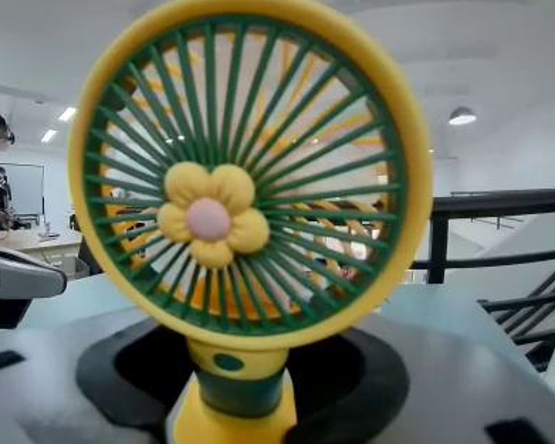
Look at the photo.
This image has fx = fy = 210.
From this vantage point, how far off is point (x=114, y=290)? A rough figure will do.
approx. 0.6 m

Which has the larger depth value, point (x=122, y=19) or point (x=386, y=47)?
point (x=386, y=47)

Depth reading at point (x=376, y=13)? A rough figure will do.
approx. 2.2 m

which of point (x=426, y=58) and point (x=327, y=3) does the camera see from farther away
point (x=426, y=58)

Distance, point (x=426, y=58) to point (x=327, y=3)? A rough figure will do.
approx. 2.3 m

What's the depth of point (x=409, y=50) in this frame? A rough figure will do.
approx. 2.9 m

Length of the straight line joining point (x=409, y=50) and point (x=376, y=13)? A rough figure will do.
approx. 1.2 m

